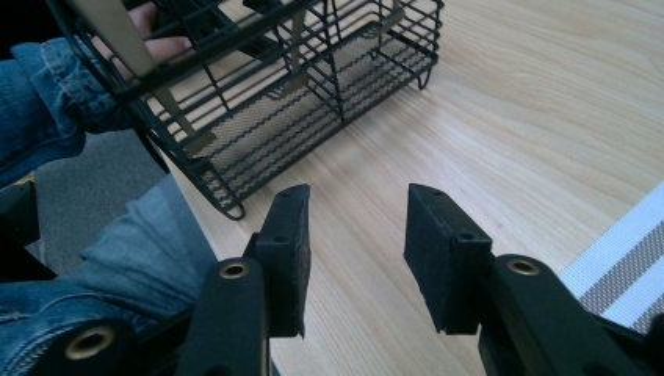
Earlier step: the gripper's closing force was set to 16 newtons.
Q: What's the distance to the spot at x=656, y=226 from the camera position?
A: 197 millimeters
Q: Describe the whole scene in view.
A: A black wire basket with dividers sits at the edge of a pale wood-grain table, with a striped grey and white mat on the right. A person in blue denim sits at the left with a hand by the basket. Two black gripper jaws reach in from the bottom of the view.
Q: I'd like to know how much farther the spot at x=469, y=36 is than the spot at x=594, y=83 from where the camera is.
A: 55 millimeters
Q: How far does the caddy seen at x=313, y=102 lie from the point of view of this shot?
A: 302 millimeters
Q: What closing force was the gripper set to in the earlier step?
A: 16 newtons
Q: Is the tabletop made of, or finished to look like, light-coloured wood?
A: Yes, the tabletop has a light wood-grain look.
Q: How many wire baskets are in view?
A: One
